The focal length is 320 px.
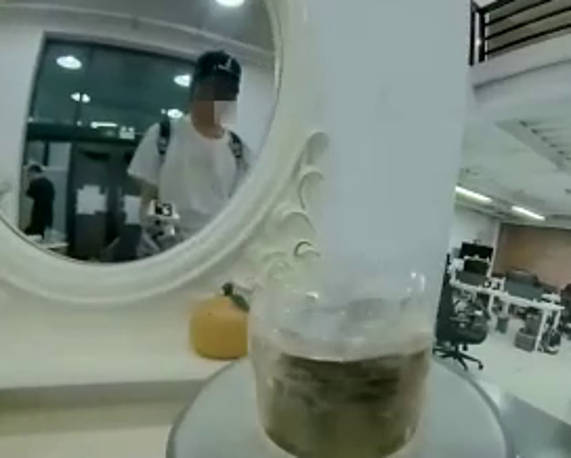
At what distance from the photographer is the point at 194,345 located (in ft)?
1.215

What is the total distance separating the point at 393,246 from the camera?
2.052ft

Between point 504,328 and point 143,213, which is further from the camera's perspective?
point 504,328

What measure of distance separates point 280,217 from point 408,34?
0.501m

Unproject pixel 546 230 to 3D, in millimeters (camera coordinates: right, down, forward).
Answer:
(4348, -195, 4344)

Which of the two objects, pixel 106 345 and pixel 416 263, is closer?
pixel 106 345

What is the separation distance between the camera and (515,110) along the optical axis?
94.65 inches

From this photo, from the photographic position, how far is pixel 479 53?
2749mm

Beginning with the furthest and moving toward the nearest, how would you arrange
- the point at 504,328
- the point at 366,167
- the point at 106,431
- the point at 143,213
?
the point at 504,328
the point at 366,167
the point at 143,213
the point at 106,431

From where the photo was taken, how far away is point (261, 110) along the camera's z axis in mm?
503

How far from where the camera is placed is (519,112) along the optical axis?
2.411 meters

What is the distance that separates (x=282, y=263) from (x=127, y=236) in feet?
0.742

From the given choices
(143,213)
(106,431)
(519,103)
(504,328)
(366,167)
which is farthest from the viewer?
(504,328)

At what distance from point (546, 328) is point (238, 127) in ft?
18.721

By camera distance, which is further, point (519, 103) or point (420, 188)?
point (519, 103)

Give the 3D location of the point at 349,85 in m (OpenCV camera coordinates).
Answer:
(0.110, -0.267, 0.573)

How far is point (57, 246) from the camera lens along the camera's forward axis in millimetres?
411

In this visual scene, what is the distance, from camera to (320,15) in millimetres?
544

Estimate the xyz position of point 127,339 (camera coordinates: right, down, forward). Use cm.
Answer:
(-21.1, 13.5, 38.4)

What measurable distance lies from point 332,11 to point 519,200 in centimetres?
497.7

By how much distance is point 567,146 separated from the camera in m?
3.009

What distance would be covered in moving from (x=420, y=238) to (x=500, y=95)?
265.3cm

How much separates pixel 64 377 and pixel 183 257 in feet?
0.676
